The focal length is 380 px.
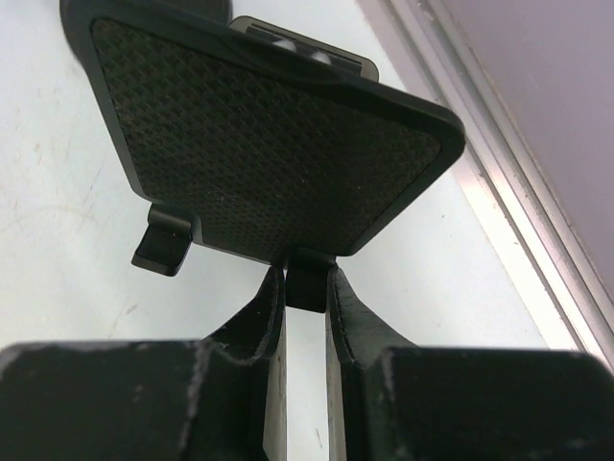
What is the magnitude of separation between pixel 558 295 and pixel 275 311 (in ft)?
0.790

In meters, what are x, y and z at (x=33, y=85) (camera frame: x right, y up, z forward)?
(-0.190, 0.101, 0.253)

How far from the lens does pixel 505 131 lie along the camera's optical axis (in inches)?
10.47

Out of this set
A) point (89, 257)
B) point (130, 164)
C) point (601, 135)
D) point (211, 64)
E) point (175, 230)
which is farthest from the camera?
point (89, 257)

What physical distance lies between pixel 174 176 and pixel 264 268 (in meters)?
0.157

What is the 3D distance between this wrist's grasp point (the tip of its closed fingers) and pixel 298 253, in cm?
1.9

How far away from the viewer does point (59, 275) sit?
0.252m

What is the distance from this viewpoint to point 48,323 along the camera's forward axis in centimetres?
25.2

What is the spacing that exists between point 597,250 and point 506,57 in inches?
5.84

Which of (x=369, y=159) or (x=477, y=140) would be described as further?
(x=477, y=140)

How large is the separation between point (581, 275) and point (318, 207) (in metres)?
0.248

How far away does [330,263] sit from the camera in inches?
5.40

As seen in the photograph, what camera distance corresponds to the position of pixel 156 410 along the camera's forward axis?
0.031 metres

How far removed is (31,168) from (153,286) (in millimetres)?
117

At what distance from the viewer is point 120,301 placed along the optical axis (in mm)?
252

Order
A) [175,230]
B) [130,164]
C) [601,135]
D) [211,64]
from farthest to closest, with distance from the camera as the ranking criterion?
[601,135], [175,230], [130,164], [211,64]

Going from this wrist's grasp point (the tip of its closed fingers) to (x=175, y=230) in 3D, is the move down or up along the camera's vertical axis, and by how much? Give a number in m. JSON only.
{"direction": "up", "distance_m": 0.018}

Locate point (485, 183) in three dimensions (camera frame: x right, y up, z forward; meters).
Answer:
(0.124, 0.035, 0.265)

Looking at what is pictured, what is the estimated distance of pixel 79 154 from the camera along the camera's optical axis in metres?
0.252

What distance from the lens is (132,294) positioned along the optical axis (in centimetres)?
25.2

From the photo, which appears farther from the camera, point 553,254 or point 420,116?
point 553,254

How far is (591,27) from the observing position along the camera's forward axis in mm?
192

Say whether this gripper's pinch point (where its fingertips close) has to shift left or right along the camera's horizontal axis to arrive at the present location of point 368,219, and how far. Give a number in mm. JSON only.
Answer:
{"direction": "right", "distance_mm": 17}

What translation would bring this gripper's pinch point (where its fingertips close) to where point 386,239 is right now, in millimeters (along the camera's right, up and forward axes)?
(51, 13, 100)

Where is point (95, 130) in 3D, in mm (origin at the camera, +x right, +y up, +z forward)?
(-147, 70, 252)

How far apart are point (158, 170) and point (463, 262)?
21.1cm

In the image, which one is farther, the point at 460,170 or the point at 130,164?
the point at 460,170
